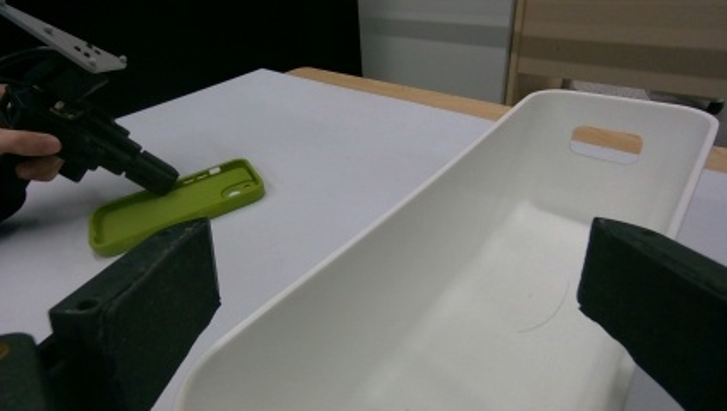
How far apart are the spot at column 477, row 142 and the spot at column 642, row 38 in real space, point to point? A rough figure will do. 132 centimetres
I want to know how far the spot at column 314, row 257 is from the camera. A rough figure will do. 28 centimetres
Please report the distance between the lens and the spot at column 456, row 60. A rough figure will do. 153 centimetres
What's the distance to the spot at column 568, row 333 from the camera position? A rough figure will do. 21 centimetres
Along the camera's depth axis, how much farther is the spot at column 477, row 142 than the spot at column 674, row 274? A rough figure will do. 13 centimetres
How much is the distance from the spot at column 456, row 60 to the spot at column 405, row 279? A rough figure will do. 153 centimetres
